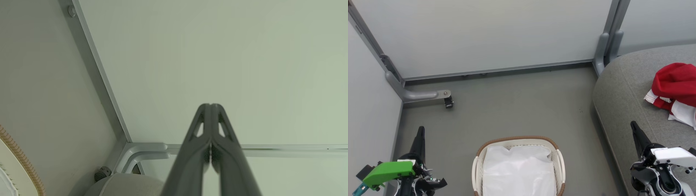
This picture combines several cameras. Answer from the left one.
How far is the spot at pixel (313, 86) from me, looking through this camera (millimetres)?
~634mm
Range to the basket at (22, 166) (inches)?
~16.1in
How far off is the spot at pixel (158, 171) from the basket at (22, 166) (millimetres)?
~748mm
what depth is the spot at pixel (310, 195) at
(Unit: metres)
~0.973m
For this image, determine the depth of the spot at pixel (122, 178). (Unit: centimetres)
~73.0cm
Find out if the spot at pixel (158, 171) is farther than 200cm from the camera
nope
